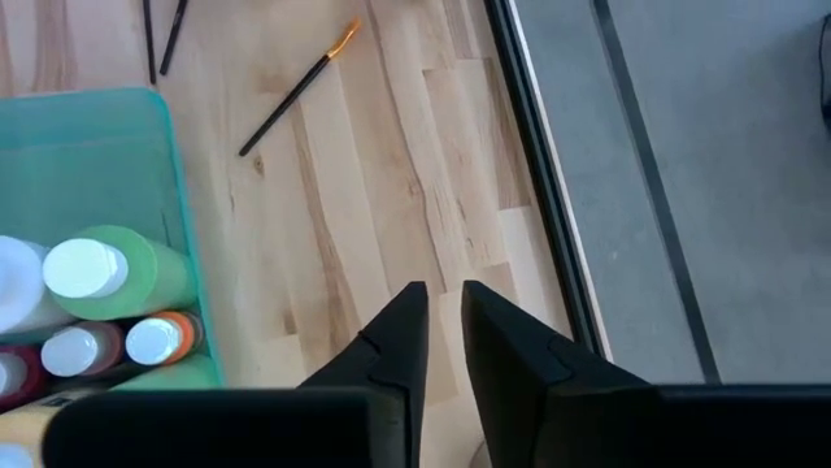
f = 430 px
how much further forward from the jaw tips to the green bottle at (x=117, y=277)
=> 8.6 centimetres
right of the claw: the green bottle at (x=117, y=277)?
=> No
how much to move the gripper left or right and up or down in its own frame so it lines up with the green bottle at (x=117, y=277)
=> Left by 15.4 centimetres; down by 3.7 centimetres
